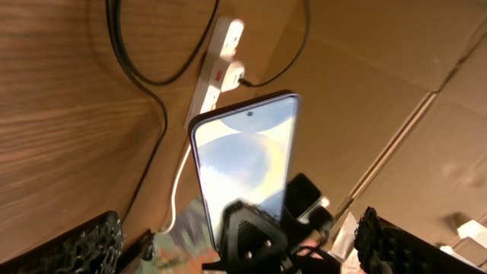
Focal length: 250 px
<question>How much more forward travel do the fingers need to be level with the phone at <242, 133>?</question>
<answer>7.0 cm.</answer>
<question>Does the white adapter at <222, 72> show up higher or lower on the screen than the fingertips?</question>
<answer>Higher.</answer>
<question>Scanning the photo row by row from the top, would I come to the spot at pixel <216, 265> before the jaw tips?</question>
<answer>Nope.</answer>
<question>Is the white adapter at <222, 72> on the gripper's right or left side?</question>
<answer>Left.</answer>
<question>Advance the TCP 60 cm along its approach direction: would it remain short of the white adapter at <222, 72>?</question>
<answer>Nope.</answer>
